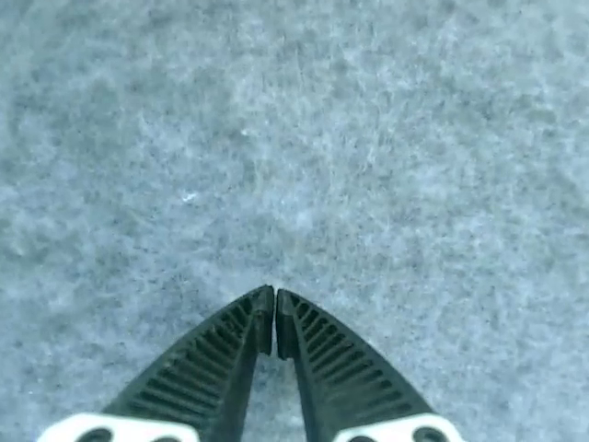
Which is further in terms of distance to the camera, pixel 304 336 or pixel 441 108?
pixel 441 108

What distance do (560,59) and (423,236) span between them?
0.08 metres

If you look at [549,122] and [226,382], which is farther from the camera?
[549,122]

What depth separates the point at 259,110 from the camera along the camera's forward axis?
0.14 meters

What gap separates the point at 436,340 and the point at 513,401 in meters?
0.03

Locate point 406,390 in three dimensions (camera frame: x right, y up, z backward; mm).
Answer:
(21, -35, -85)

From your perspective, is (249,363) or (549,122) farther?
(549,122)

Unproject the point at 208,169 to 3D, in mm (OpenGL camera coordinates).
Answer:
(-33, 18, -141)

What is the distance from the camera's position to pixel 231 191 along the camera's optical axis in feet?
0.46

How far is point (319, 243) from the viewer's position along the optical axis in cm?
13.6

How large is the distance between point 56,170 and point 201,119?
2.05 inches

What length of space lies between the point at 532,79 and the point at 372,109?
55 mm

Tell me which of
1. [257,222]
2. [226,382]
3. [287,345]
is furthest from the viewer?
[257,222]

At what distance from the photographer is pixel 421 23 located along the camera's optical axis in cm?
14.6

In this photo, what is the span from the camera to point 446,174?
138 mm

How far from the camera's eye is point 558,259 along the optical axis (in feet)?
0.44

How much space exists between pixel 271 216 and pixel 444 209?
57 mm

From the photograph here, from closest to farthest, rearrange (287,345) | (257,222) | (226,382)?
(226,382) < (287,345) < (257,222)

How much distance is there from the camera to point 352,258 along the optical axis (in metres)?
0.14

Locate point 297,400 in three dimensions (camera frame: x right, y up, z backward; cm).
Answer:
(-0.2, -5.5, -12.9)

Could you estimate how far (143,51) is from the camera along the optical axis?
0.15 metres

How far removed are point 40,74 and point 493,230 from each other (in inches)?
6.53

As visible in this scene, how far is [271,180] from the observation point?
0.14 meters
